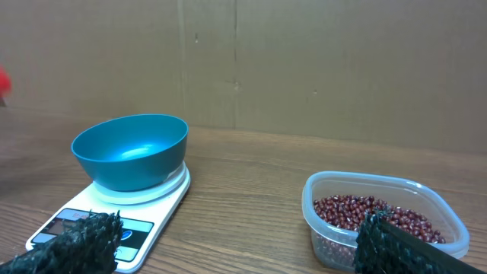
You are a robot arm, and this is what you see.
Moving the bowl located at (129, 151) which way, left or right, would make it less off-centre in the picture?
right
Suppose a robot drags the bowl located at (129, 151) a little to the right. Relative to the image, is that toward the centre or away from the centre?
toward the centre
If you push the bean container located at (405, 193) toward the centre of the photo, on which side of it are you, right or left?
right
